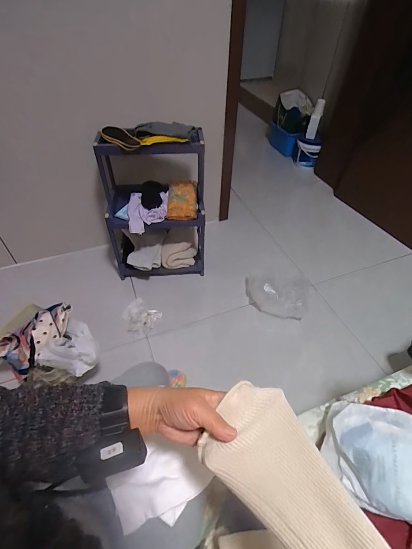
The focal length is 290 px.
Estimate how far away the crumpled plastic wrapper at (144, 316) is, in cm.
123.2
